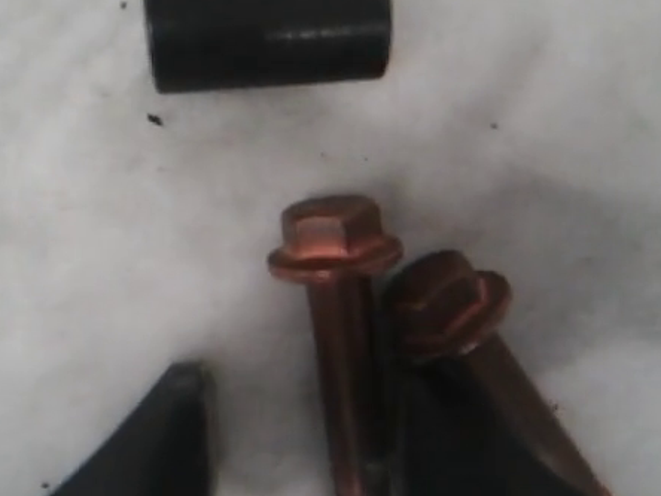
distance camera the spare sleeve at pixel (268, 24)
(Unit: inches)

3.9 inches

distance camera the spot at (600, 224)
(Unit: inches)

5.1 inches

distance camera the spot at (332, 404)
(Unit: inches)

4.7 inches

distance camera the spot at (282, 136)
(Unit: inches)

4.6 inches

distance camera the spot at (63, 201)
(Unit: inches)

4.5 inches

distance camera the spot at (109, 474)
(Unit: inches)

3.2 inches

